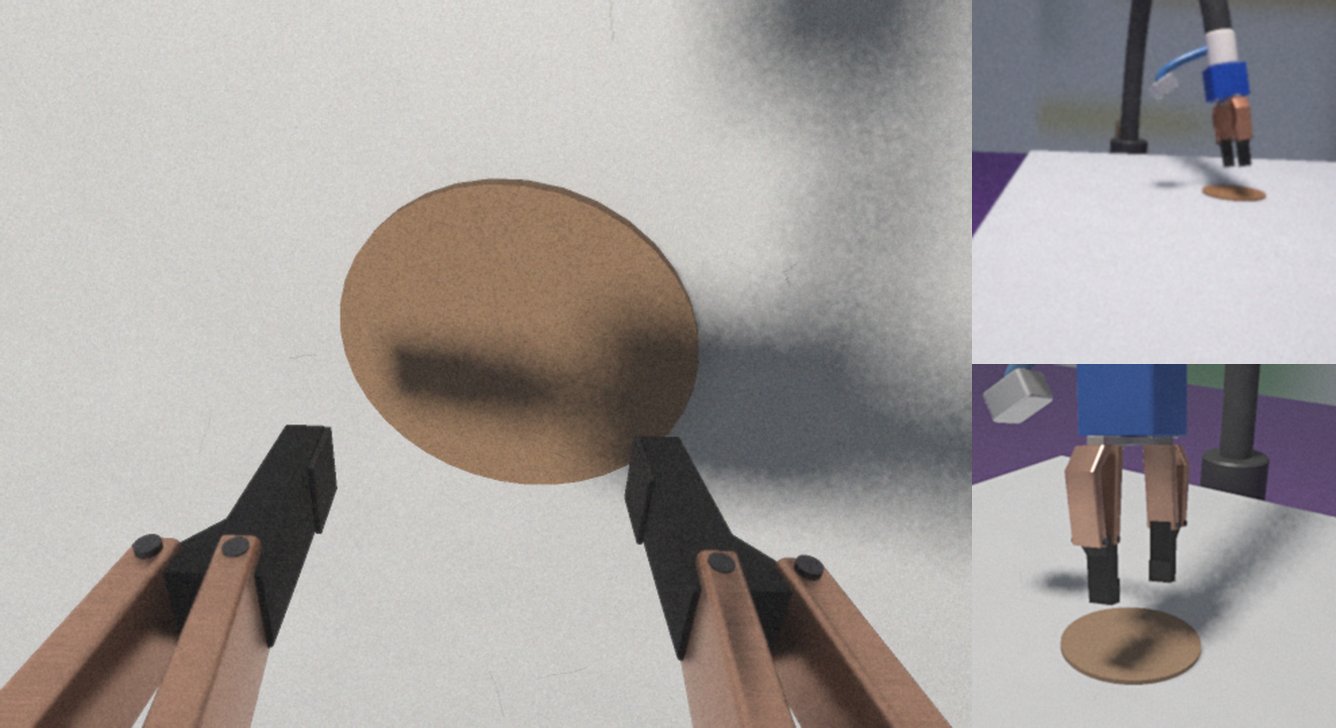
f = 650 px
Am I right that pixel (x=162, y=225) is closer to the camera than pixel (x=843, y=218), or not?
1. Yes
2. No
Answer:
2. No
For this image, determine the depth of the coaster at (x=518, y=330).
1. 178 mm
2. 103 mm
Answer:
1. 178 mm
What is the true 3D distance from pixel (x=660, y=57) to the coaster at (x=518, y=330)?
1. 75 mm
2. 162 mm
Answer:
1. 75 mm
what is distance of pixel (x=440, y=93) to the camera
1. 72 mm
2. 148 mm
Answer:
2. 148 mm
Give me the difference in range between pixel (x=660, y=57) and pixel (x=88, y=656), the first being farther.
1. 13 mm
2. 41 mm
3. 28 mm
4. 19 mm
Answer:
2. 41 mm
